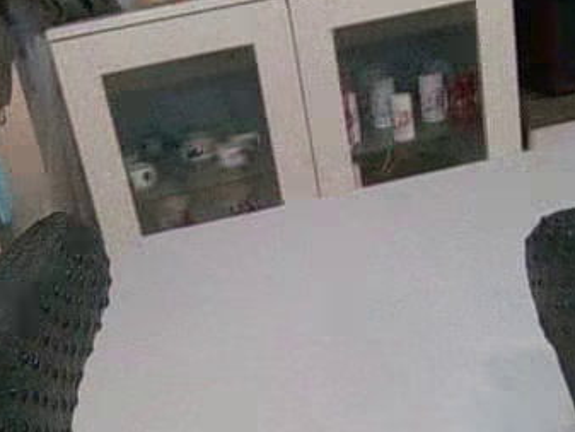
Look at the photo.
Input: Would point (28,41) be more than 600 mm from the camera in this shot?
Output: Yes
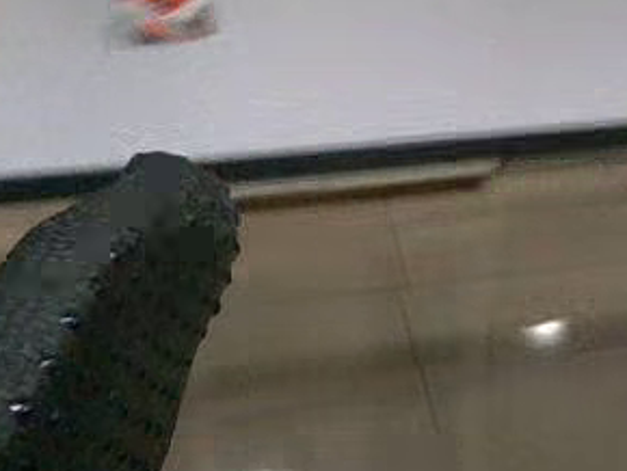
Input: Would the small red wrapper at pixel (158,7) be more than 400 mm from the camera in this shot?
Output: Yes
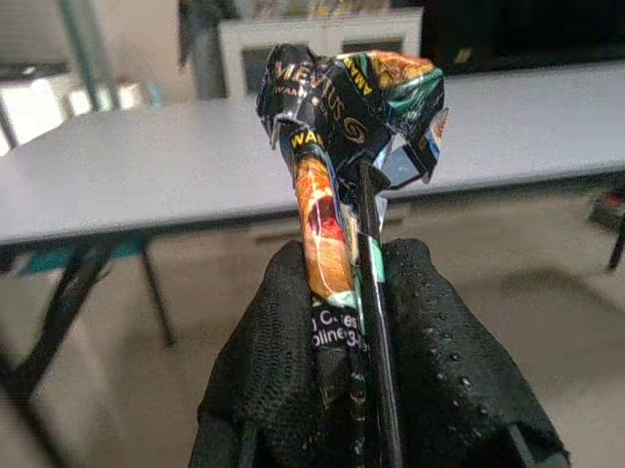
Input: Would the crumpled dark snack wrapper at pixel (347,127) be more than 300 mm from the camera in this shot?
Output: No
